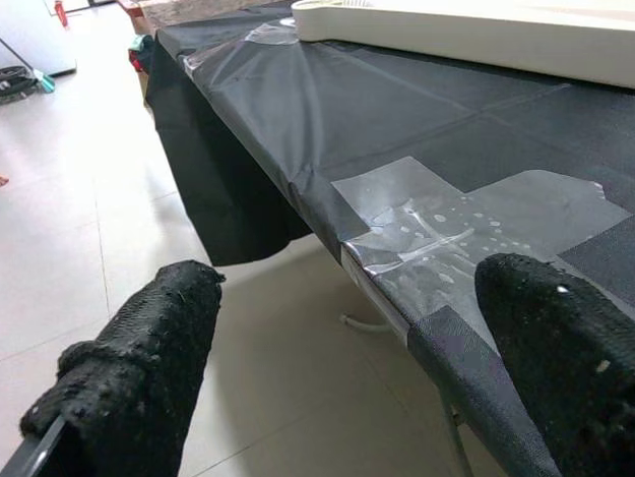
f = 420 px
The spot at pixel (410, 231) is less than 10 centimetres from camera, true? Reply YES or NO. NO
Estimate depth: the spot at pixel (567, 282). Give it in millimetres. 76 millimetres
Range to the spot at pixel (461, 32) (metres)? 0.349 metres
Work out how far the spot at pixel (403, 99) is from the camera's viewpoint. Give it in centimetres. 31.3 centimetres
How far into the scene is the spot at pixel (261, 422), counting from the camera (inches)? 33.4 inches
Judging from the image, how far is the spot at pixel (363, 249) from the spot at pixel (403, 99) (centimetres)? 17.1 centimetres
